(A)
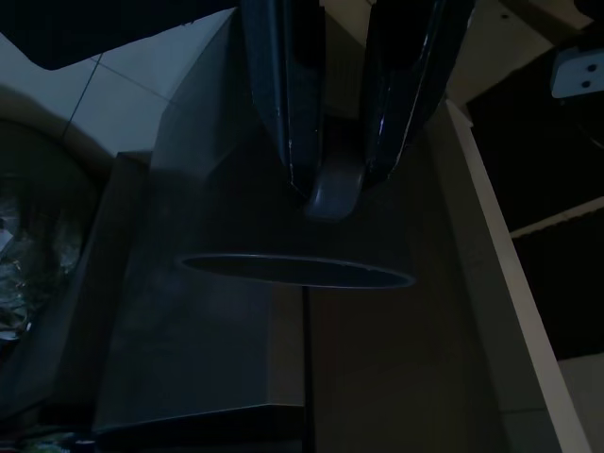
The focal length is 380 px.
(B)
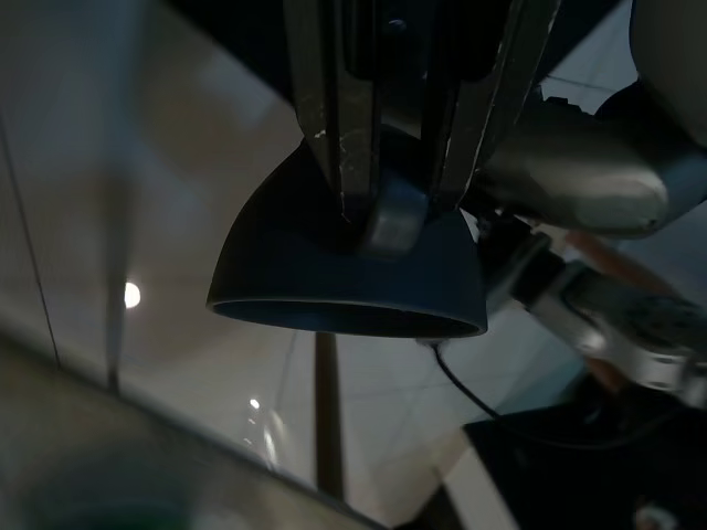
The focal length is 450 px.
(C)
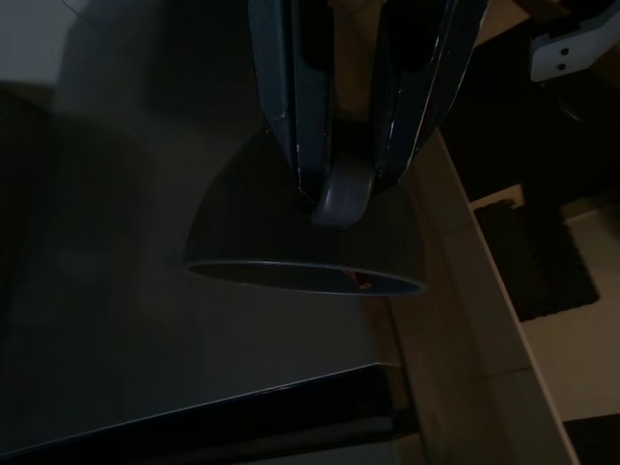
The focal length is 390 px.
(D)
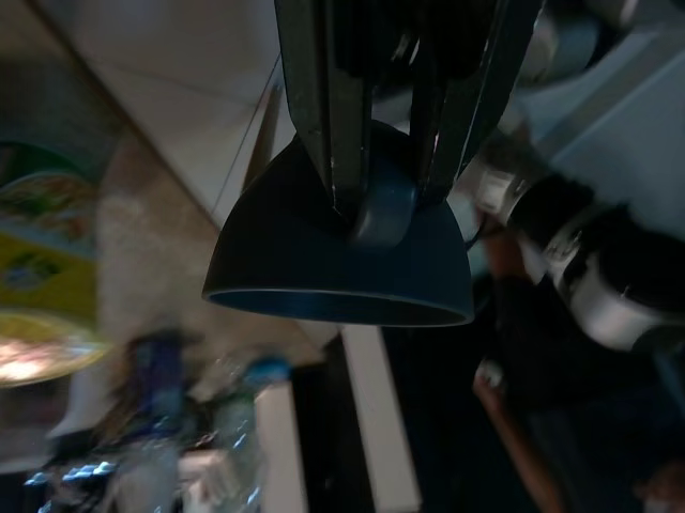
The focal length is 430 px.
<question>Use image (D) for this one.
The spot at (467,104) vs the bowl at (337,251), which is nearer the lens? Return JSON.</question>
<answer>{"answer": "spot at (467,104)"}</answer>
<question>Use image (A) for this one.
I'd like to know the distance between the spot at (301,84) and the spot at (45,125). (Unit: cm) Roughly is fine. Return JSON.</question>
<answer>{"answer_cm": 109}</answer>
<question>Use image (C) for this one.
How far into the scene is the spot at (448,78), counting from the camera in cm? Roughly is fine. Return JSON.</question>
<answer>{"answer_cm": 7}</answer>
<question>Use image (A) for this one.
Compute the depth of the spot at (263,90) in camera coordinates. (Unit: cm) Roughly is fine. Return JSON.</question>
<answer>{"answer_cm": 7}</answer>
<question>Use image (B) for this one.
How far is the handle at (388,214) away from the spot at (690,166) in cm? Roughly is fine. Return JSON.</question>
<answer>{"answer_cm": 27}</answer>
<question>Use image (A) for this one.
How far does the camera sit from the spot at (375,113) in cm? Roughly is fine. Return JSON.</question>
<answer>{"answer_cm": 8}</answer>
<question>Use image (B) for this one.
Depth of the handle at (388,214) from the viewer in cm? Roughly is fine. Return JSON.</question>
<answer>{"answer_cm": 9}</answer>
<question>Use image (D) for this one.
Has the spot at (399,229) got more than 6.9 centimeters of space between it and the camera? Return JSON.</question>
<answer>{"answer": true}</answer>
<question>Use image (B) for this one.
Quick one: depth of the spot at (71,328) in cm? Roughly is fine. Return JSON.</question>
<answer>{"answer_cm": 85}</answer>
